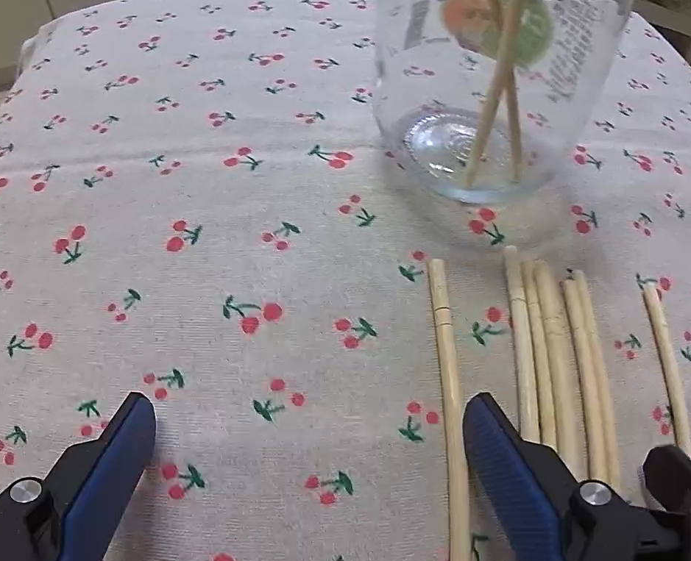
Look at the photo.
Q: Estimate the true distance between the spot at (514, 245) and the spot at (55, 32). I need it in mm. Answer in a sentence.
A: As the crow flies, the spot at (514, 245) to the spot at (55, 32) is 332 millimeters.
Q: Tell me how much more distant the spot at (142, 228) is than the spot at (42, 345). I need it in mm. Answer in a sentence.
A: The spot at (142, 228) is farther from the camera than the spot at (42, 345) by 29 millimeters.
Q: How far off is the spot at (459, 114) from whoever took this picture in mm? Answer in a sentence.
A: The distance between the lens and the spot at (459, 114) is 138 millimeters.
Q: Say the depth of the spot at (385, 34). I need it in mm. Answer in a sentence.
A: The range from the camera to the spot at (385, 34) is 137 millimeters.
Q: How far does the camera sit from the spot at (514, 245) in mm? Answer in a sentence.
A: In this image, the depth of the spot at (514, 245) is roughly 164 millimeters.
